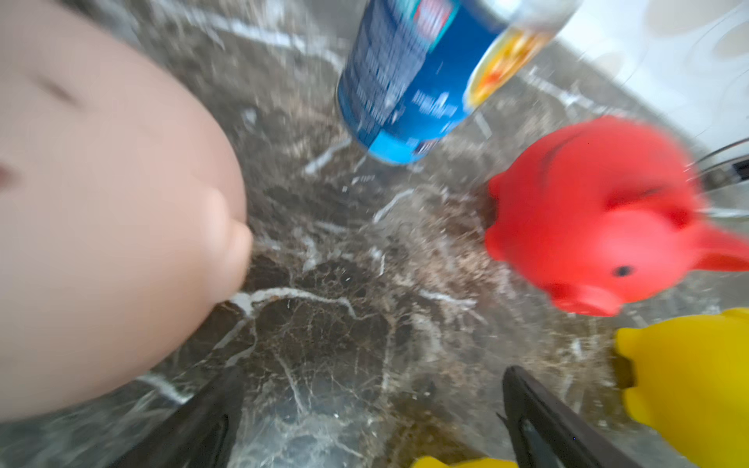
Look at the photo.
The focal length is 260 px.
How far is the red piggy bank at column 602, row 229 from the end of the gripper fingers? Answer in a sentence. Right now, the red piggy bank at column 602, row 229 is 5.4 inches from the gripper tips.
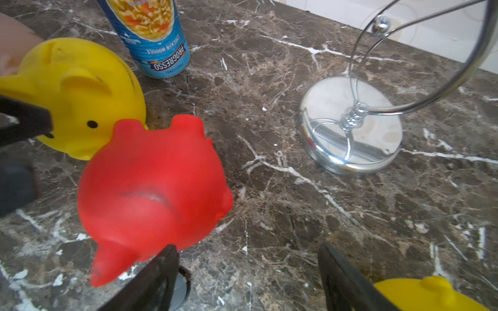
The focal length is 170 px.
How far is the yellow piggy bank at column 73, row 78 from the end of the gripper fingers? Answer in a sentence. Right now, the yellow piggy bank at column 73, row 78 is 7.1 inches from the gripper tips.
